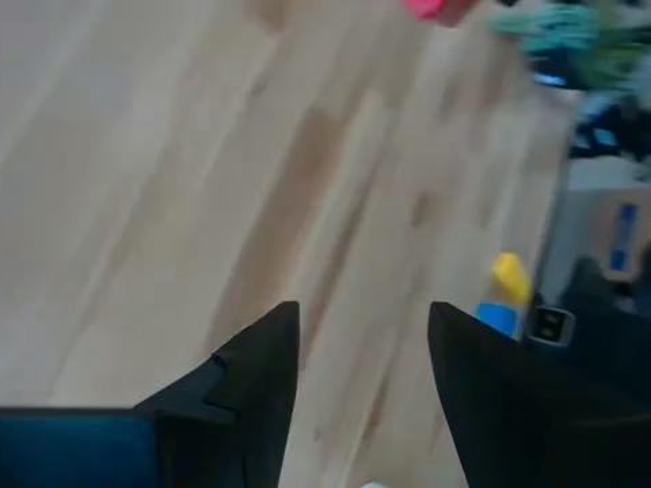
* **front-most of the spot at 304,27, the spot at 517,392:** The spot at 517,392.
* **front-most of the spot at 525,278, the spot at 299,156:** The spot at 299,156.
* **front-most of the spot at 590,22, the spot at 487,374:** The spot at 487,374.
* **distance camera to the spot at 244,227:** 0.295 meters.
